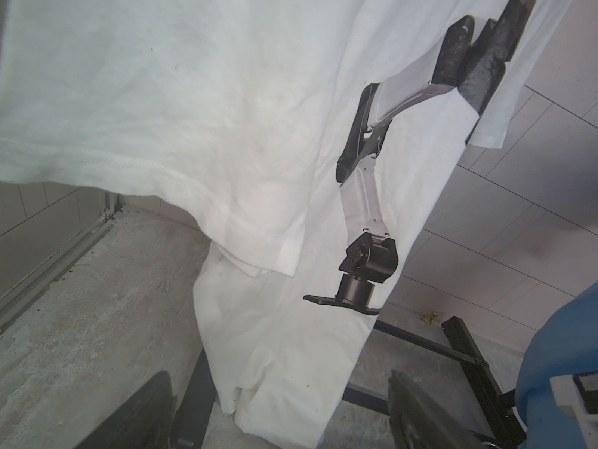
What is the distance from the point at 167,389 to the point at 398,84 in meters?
0.22

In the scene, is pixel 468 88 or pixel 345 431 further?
pixel 345 431

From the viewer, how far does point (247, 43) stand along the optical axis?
0.384ft

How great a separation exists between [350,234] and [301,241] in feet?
0.45

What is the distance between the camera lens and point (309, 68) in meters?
0.12

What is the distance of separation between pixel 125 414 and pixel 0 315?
0.39 meters

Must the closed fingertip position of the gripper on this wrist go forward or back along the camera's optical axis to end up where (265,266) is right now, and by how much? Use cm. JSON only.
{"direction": "forward", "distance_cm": 6.3}

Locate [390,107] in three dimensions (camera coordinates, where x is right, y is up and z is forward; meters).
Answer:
(0.071, 0.086, 0.207)

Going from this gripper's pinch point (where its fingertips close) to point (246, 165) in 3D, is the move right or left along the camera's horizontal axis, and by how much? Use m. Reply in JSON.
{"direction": "left", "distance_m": 0.022}

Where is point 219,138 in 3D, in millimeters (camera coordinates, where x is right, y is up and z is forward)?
(-42, 42, 130)

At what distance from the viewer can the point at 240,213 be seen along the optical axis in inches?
5.55

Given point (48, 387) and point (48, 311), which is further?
point (48, 311)

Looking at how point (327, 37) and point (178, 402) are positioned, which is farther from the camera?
point (178, 402)

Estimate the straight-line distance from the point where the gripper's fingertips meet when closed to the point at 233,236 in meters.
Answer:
0.08

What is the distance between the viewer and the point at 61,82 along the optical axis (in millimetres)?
86

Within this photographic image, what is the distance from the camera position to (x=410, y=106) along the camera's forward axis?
21.8 cm

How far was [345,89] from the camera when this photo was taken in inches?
6.53

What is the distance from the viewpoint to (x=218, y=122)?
5.01 inches

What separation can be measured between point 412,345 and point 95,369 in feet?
1.84

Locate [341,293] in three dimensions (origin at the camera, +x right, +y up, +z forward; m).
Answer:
(0.053, -0.084, 0.322)

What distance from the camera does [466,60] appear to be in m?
0.21

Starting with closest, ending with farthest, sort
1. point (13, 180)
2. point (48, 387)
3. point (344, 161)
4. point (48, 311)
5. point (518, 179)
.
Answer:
point (13, 180), point (344, 161), point (48, 387), point (48, 311), point (518, 179)

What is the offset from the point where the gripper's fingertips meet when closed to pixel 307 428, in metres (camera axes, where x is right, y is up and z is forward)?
(0.017, -0.200, 0.232)

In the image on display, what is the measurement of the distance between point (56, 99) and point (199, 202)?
71mm

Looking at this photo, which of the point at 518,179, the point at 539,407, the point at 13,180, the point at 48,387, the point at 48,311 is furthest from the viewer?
the point at 518,179

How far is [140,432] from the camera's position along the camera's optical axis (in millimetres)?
66

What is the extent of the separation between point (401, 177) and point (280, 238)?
0.537 ft
